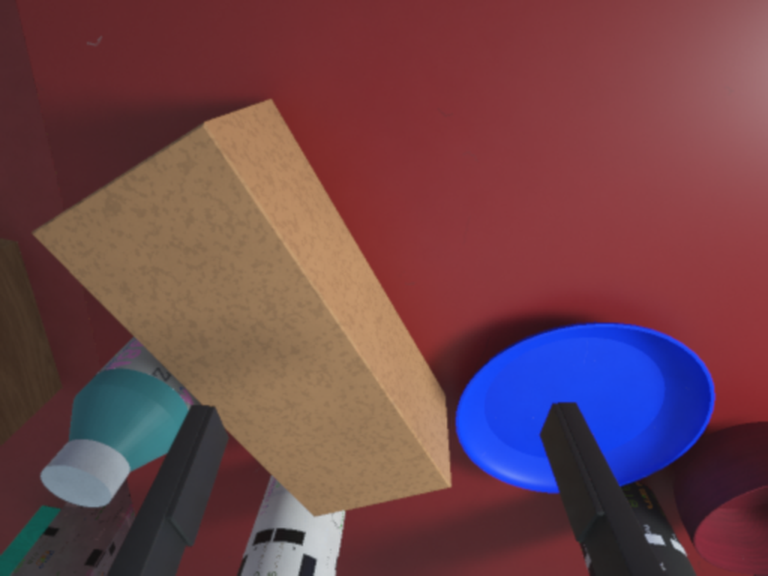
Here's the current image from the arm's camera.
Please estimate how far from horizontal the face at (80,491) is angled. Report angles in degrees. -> 0 degrees
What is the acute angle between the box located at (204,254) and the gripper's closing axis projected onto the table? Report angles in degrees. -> 63 degrees
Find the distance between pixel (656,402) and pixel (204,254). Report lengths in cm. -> 29 cm
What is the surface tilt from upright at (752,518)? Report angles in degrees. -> 20 degrees
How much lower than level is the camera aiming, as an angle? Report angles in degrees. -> 59 degrees
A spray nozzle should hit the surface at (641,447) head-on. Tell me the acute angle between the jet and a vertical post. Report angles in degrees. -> 27 degrees
